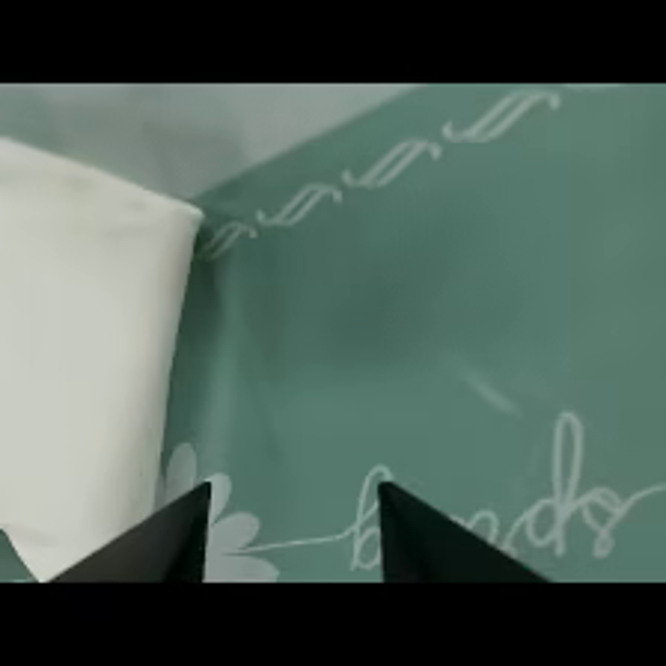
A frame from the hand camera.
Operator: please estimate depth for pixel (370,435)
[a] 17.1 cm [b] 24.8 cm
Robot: [b] 24.8 cm
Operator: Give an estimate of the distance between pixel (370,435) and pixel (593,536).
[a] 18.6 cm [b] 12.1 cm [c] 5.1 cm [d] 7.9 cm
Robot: [d] 7.9 cm
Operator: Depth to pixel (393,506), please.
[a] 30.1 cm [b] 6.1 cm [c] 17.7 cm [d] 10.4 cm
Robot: [c] 17.7 cm
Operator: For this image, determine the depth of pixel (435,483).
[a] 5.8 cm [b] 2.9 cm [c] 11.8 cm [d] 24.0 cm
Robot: [d] 24.0 cm
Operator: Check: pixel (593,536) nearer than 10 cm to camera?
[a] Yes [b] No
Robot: [b] No
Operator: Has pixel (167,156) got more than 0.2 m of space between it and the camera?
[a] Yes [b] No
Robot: [a] Yes
